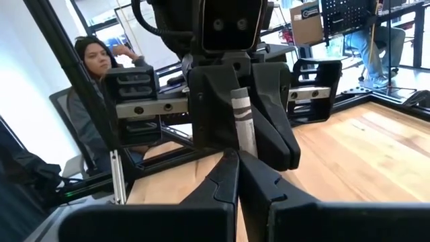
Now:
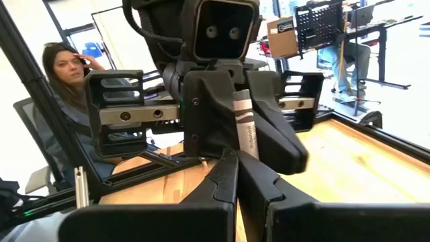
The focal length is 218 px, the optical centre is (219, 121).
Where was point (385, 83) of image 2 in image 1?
[422, 69]
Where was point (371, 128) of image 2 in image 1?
[418, 108]
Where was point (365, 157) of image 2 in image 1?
[412, 138]
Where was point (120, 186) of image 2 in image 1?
[153, 170]
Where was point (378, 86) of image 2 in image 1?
[413, 72]
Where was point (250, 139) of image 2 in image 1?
moved
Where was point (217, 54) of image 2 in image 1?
moved
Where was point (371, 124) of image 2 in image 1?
[418, 104]
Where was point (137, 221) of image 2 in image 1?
on the gripper
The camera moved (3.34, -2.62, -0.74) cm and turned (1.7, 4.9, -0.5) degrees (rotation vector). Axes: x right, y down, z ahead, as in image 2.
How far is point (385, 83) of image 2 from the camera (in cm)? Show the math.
In image 1: (422, 69)
Lens distortion: small
Without the rotation = (422, 69) rotated by (-1.7, -4.9, 0.5) degrees = (389, 81)
Disparity in x = 389 - 385 = 4 px, too small to triangulate
Depth by eye ≈ 260.4 cm
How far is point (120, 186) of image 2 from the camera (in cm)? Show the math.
In image 1: (153, 170)
Lens distortion: small
Without the rotation = (153, 170) rotated by (-1.7, -4.9, 0.5) degrees = (131, 178)
Disparity in x = 131 - 120 = 11 px
Pixels from centre = 131 - 219 = -88 px
Depth = (focal length × move right - pixels from centre × move ahead) / disparity = (218 × 3.34 - (-88) × (-0.74)) / 11 = (728.12 - 65.12) / 11 = 663 / 11 = 60.3 cm
